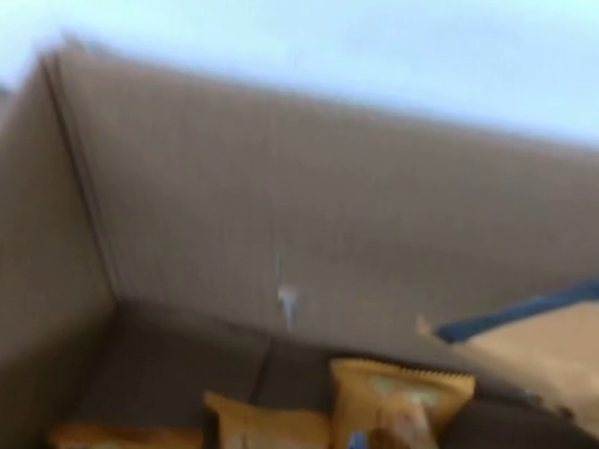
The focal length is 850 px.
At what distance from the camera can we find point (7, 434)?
0.35 m

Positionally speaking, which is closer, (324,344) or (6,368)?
(6,368)

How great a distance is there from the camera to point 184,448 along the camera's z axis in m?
0.36

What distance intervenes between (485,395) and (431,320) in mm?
63

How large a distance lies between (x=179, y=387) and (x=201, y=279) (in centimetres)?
5.4

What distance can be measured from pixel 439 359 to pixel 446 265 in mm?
75

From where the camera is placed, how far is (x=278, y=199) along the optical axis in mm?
353

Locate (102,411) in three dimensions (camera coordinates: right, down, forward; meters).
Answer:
(-0.093, 0.088, 0.405)

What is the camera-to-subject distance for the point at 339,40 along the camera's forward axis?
1.125ft

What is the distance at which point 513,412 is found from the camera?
16.71 inches

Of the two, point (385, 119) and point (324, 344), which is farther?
point (324, 344)

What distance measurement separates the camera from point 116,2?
0.36 m

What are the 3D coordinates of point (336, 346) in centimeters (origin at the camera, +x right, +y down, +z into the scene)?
(1.9, 6.2, 43.1)

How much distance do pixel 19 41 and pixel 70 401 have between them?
0.17m

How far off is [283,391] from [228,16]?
182mm

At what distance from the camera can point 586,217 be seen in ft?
1.04

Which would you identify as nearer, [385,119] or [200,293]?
[385,119]

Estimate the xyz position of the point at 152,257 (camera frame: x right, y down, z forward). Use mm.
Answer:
(-70, 16, 410)

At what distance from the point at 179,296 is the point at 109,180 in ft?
0.29

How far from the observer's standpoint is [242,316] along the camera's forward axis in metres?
0.43

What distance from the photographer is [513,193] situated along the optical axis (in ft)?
1.04
